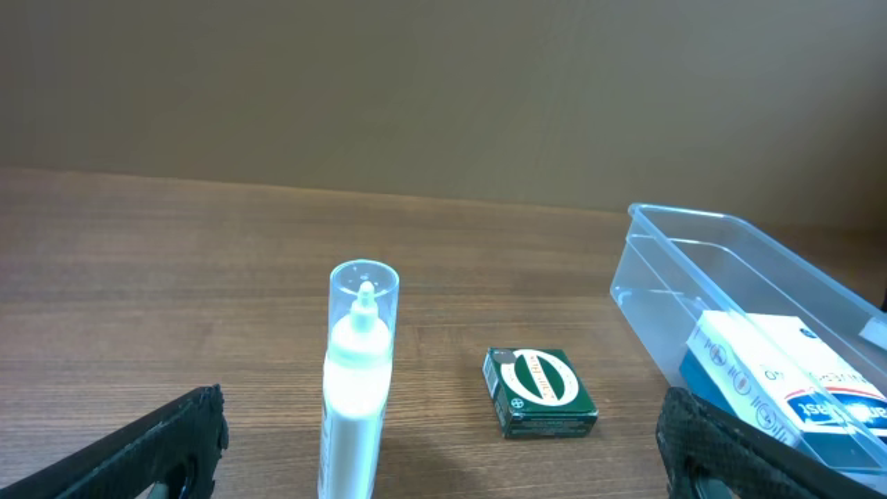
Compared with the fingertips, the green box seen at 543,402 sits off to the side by 6.7 centimeters to the right.
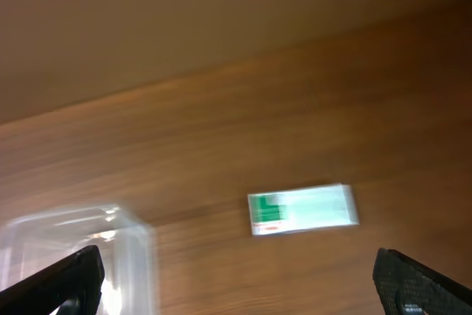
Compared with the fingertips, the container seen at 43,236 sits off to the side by 27.7 centimeters to the left.
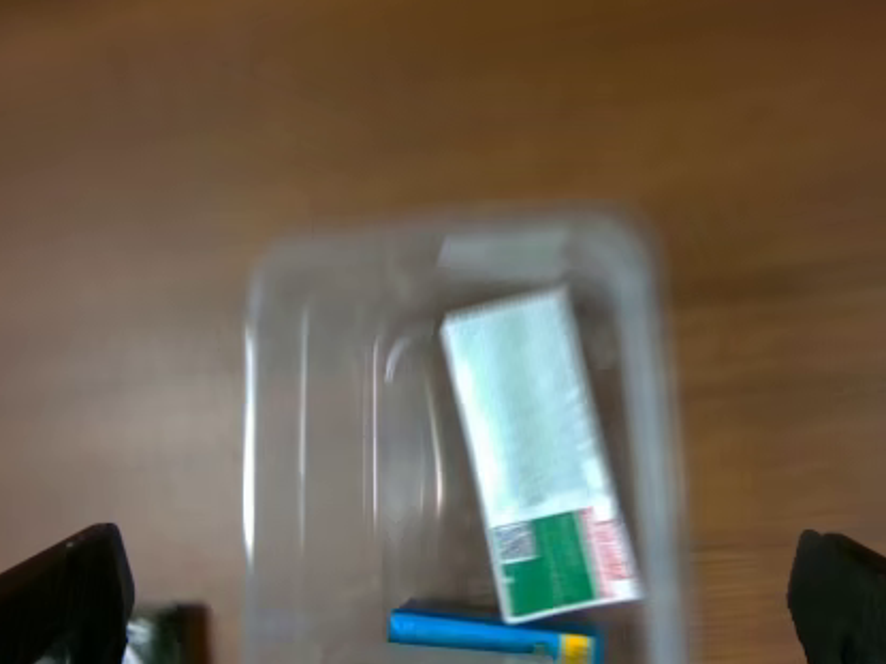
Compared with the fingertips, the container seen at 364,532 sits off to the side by 5.2 centimeters to the left.
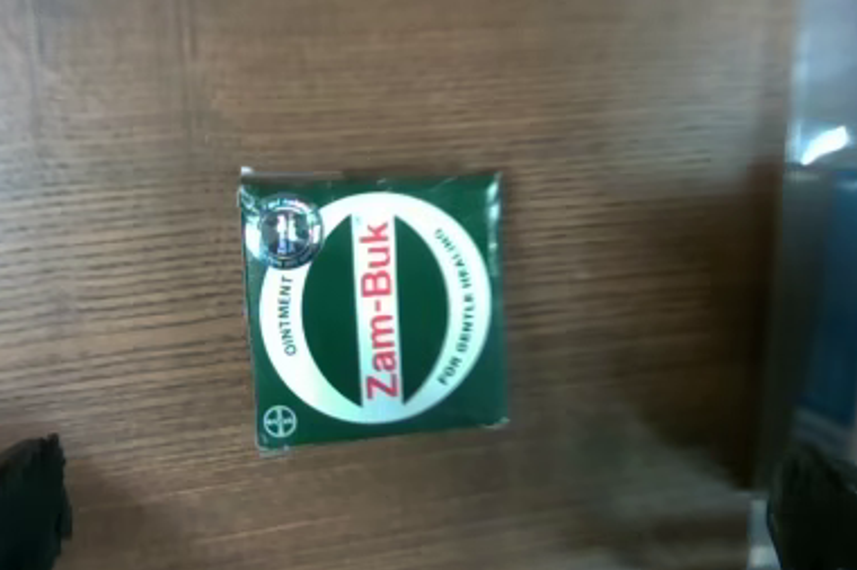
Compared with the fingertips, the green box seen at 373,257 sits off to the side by 1.1 centimeters to the left.
